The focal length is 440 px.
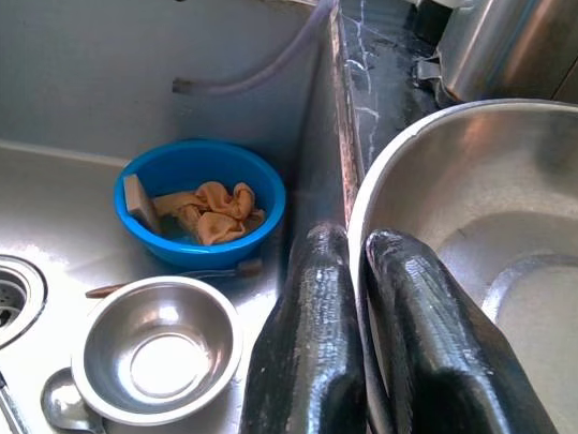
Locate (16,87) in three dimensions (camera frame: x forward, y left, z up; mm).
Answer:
(458, 283, 135)

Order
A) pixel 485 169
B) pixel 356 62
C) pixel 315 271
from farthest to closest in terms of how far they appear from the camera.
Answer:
1. pixel 356 62
2. pixel 485 169
3. pixel 315 271

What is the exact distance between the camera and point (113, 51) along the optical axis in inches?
16.61

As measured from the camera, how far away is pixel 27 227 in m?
0.44

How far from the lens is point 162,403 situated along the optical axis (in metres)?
0.33

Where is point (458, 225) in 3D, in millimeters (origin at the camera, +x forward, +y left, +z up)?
(163, -66, -3)

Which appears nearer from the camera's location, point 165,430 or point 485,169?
point 485,169

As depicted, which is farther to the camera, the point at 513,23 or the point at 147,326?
the point at 147,326

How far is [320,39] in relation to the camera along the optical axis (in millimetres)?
370

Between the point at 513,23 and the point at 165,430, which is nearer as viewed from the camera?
the point at 513,23

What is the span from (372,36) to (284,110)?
14.7 cm

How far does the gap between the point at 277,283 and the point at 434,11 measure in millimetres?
271

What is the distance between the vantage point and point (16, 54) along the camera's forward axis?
0.43 m

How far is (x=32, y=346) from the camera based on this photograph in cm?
35.8

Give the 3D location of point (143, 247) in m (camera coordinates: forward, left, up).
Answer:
(0.440, 0.146, -0.030)

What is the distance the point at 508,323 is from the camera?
5.51 inches

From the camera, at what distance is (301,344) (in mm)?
60

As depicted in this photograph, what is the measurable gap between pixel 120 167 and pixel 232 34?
0.704 ft

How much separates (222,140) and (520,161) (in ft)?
1.16

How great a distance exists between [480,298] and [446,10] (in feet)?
0.84

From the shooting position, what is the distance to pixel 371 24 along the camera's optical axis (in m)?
0.33

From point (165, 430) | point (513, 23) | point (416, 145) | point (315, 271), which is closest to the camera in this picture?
point (315, 271)

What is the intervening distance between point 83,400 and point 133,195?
0.18 metres
